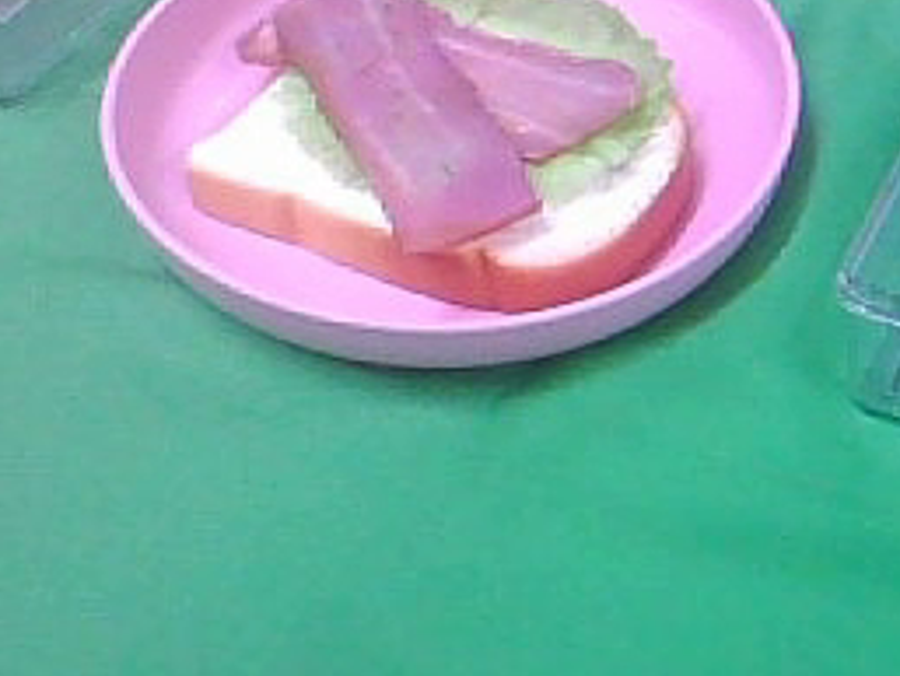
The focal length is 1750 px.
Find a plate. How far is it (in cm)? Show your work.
Pixel: (180, 78)
Endpoints: (103, 127), (796, 127)
Size in the image = 796 − 103 = 693 px
Actual size ≈ 20.2 cm
Distance from the camera = focal length × actual size ÷ size in the image = 1750 × 20.2 ÷ 693 = 51.0 cm
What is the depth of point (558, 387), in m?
0.480
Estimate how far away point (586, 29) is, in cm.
54.1
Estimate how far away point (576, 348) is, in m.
0.488
